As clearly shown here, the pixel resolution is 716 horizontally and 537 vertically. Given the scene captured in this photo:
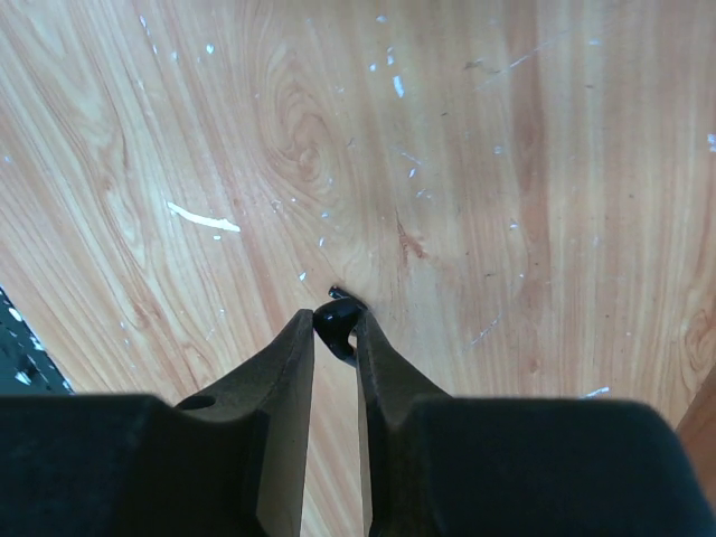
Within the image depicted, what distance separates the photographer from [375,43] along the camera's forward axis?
6.96 inches

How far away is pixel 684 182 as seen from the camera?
211 millimetres

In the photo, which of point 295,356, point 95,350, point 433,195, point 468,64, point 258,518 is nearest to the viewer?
point 258,518

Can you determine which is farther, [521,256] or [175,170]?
[521,256]

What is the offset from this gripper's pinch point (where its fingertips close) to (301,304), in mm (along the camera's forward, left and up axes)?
(80, 22, -1)

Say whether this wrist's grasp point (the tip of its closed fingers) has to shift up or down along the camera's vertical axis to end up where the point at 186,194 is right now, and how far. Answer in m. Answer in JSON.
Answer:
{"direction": "up", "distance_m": 0.052}

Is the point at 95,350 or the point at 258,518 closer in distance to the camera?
the point at 258,518

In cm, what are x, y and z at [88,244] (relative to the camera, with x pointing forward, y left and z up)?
(20.8, 12.8, 1.0)

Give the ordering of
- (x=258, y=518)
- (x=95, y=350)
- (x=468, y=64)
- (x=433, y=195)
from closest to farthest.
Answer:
(x=258, y=518)
(x=468, y=64)
(x=433, y=195)
(x=95, y=350)

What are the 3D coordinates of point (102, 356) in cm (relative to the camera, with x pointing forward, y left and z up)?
(23.7, 13.8, -5.0)

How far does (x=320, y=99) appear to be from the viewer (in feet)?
0.607

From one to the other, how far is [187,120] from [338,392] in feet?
0.547

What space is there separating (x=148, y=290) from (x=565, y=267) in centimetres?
21.7

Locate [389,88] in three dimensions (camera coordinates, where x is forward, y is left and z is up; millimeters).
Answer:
(185, -15, 75)

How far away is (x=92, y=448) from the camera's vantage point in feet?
0.105

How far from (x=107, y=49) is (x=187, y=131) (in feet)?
0.136

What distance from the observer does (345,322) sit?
136mm

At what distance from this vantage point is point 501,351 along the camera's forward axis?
25.1cm

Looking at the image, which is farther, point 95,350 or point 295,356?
point 95,350

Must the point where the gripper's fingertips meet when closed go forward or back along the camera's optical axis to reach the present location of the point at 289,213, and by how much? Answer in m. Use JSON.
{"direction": "forward", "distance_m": 0.058}

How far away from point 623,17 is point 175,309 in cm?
24.5

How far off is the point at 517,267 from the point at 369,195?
3.45 inches

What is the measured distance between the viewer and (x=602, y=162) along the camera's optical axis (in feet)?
0.670

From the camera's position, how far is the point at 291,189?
202mm

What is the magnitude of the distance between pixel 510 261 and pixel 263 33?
0.515 ft

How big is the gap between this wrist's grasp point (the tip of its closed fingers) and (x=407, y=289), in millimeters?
87

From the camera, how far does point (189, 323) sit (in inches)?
9.07
